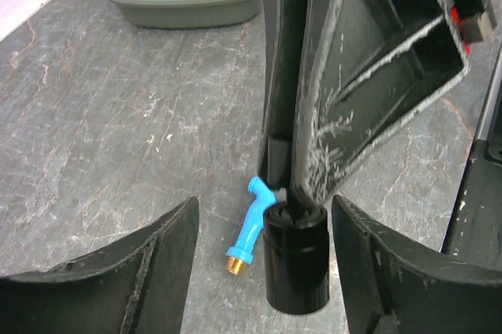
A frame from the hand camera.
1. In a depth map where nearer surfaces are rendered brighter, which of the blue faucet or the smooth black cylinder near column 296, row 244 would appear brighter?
the smooth black cylinder
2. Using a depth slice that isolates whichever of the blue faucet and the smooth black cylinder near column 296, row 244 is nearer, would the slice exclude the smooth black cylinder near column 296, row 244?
no
